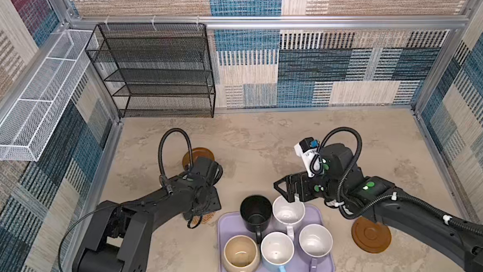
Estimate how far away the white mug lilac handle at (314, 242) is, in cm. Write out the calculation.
Actual size ≈ 10.6 cm
Edge pixels: (303, 260), (324, 225)
Size in pixels = √((324 − 303)² + (260 − 225)²) = 41 px
Focal length ≈ 320 px
Depth = focal length × actual size / size in pixels = 320 × 10.6 / 41 = 82.7 cm
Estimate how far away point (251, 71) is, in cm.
113.7
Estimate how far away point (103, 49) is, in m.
0.940
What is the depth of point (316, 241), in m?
0.881
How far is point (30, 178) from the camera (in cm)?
79.6
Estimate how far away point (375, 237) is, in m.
0.899
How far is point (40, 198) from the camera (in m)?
0.834
